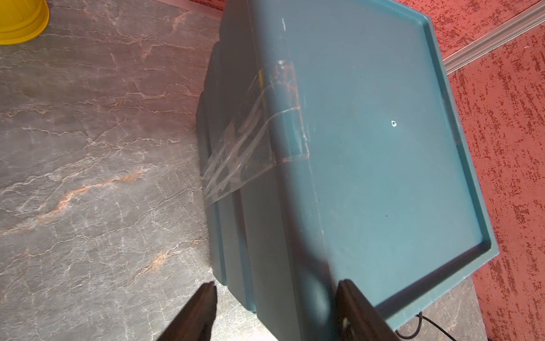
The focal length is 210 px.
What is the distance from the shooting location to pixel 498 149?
0.544 m

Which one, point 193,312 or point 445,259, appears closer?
point 193,312

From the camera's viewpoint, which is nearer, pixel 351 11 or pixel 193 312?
pixel 193 312

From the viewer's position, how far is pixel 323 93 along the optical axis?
12.1cm

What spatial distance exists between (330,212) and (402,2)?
0.515 meters

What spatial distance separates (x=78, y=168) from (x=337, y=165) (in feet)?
0.929

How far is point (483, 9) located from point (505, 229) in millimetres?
503

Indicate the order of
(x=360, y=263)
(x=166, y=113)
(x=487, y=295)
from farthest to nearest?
(x=487, y=295), (x=166, y=113), (x=360, y=263)

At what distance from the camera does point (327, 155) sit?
113mm

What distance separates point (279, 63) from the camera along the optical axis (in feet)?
0.333

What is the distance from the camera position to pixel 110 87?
0.271 m

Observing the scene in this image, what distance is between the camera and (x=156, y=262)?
0.838 feet

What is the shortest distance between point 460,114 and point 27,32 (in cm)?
90.7

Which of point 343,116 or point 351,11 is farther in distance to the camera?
point 351,11

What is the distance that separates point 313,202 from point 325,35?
101mm

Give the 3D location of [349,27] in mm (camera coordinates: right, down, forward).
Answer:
(53, -91, 144)

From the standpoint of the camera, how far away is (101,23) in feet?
0.924

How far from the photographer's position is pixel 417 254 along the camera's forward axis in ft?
0.421

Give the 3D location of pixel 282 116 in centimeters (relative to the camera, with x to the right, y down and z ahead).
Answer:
(0.4, -2.3, 9.5)

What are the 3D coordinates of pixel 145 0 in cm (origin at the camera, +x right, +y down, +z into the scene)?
(-18.6, -23.5, 31.5)

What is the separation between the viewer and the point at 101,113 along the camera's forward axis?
10.29 inches

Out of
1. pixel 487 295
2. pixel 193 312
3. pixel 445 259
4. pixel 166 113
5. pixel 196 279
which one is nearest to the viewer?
pixel 193 312

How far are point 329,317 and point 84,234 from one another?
0.889 feet
